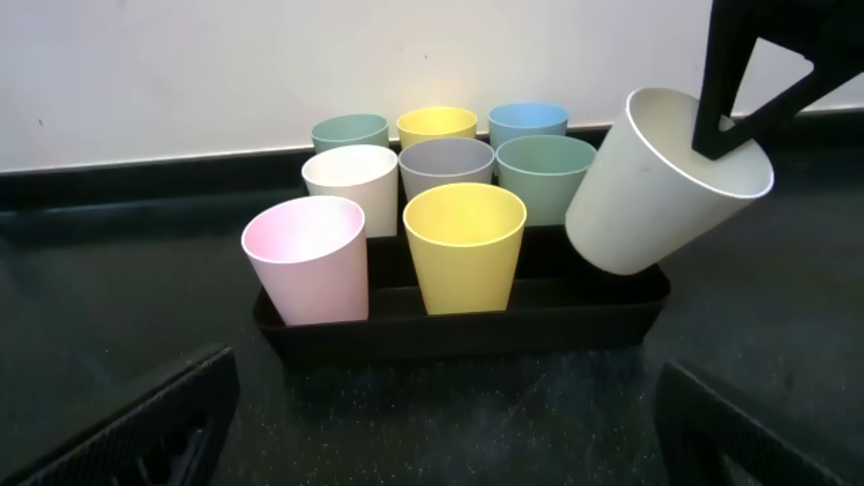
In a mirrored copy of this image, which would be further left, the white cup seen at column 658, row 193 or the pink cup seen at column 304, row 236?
the white cup
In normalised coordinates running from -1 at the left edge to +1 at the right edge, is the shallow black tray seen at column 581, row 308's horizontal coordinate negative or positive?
positive
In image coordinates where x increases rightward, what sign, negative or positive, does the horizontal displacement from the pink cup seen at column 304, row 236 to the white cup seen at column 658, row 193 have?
positive
